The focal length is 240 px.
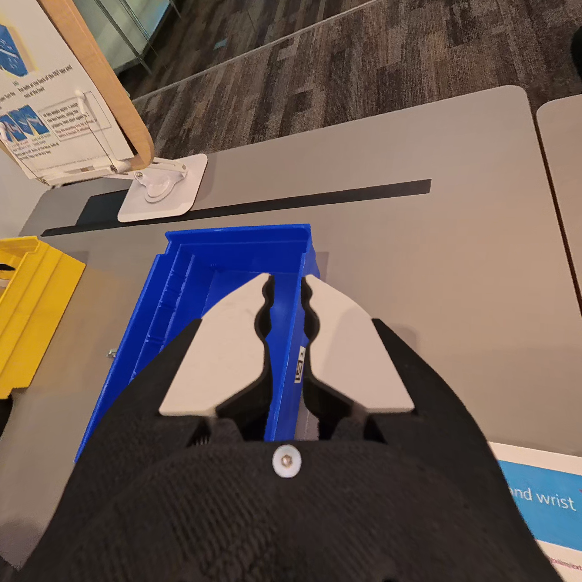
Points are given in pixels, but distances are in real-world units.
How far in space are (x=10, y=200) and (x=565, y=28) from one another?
13.336 ft

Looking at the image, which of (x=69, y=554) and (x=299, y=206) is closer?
(x=69, y=554)

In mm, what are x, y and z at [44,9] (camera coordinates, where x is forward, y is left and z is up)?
(264, 267, 304)

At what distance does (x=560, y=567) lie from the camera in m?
0.187

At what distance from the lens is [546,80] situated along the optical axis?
1.111 m

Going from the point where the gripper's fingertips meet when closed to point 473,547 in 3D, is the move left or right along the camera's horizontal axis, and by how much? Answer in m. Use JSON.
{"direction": "right", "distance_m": 0.032}

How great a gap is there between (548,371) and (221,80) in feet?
9.633

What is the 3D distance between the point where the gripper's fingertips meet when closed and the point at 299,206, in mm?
298

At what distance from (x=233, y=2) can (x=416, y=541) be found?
438.6cm

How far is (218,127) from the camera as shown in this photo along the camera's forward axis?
6.355ft

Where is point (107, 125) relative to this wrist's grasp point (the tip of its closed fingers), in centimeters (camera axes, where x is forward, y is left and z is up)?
(19.8, 25.6, 22.6)

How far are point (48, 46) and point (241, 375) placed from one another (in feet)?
1.538

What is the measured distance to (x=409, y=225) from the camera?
0.332 m

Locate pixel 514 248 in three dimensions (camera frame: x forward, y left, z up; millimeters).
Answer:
(278, -255, 49)

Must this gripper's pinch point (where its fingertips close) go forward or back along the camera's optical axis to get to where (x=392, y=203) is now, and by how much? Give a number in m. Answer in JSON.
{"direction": "forward", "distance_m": 0.207}

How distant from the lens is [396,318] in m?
0.294

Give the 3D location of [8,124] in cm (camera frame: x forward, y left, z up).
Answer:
(39.4, 45.5, 26.9)

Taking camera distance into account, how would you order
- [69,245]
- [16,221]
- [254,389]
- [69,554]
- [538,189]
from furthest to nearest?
[16,221] → [69,245] → [538,189] → [254,389] → [69,554]

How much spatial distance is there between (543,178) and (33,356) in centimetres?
86.7

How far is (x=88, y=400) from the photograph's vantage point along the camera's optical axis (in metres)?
0.412

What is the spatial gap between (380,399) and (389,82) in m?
1.965

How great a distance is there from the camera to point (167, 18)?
10.736ft

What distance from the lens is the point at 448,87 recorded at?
4.224 ft

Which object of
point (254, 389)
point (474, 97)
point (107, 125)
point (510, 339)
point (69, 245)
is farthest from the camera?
point (69, 245)

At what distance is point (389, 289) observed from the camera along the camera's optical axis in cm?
31.0

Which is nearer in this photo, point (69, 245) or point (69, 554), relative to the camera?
point (69, 554)

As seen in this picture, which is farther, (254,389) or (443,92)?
(443,92)
